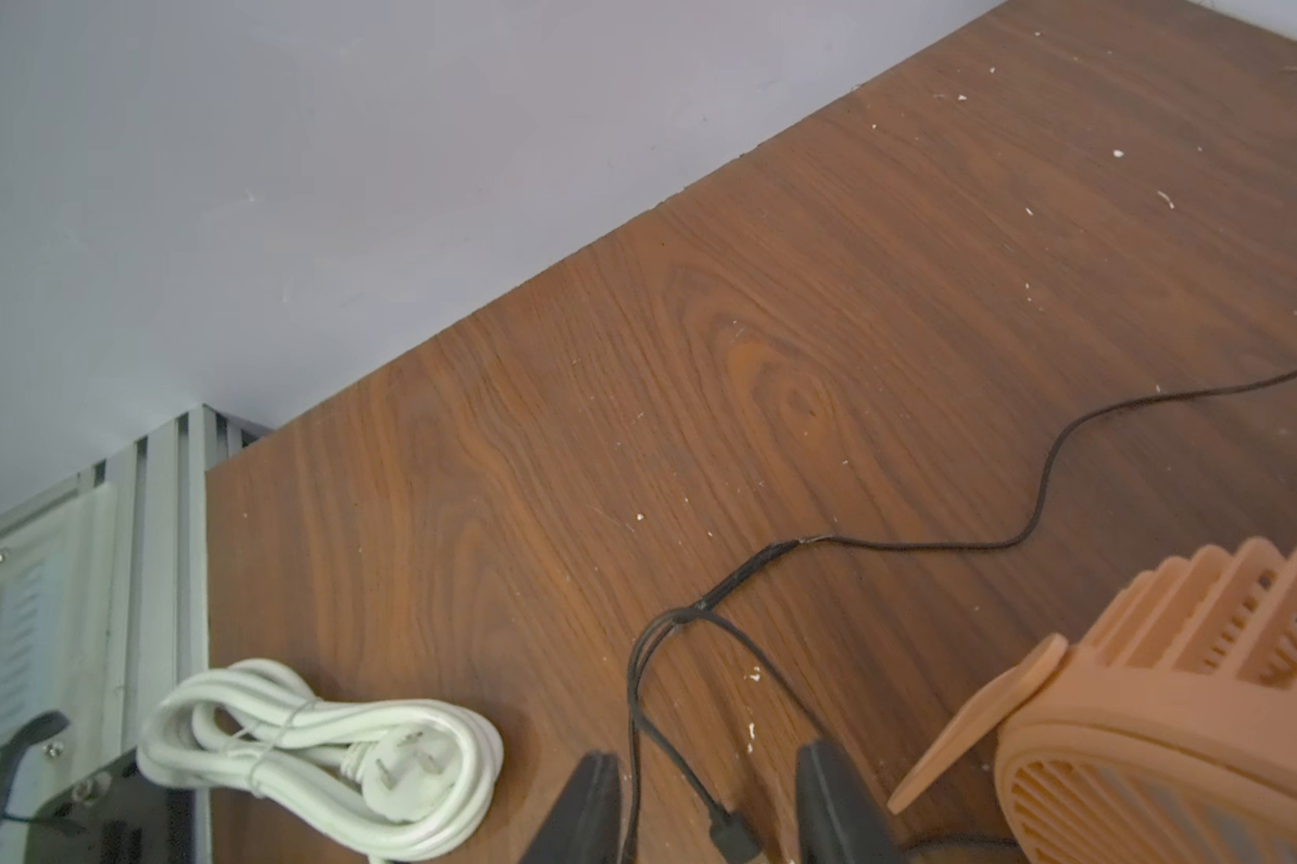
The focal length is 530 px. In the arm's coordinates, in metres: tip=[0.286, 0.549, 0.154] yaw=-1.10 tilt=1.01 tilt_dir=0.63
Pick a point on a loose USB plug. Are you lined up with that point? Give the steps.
Loose USB plug: at (744, 855)
Going straight down, the gripper lands at: (760, 793)
Gap right in the picture: about -0.007 m
Gap up in the picture: about -0.018 m
Picture right, in the arm's axes = (cos(yaw), sin(yaw)) = (cos(-1.10), sin(-1.10)) = (0.454, -0.891)
Picture up, in the arm's axes = (-sin(yaw), cos(yaw)) = (0.891, 0.454)
Move = gap right * picture right + gap up * picture up = -0.007 * (0.454, -0.891) + (-0.018) * (0.891, 0.454) = (-0.019, -0.002) m
Target = tip + move = (0.286, 0.549) + (-0.019, -0.002) = (0.267, 0.547) m
Length of the move = sqrt((-0.019)^2 + (-0.002)^2) = 0.019 m
Lined up (within 0.02 m)? 0.019 < 0.02, so yes
